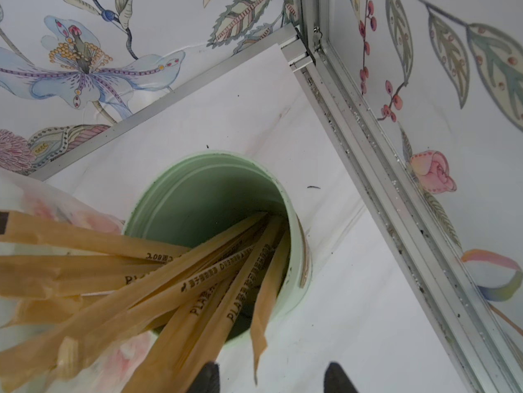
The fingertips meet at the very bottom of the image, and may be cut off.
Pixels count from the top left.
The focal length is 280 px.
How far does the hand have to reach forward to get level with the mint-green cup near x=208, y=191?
132 mm.

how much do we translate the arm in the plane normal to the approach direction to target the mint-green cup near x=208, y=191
47 mm left / 15 mm up.

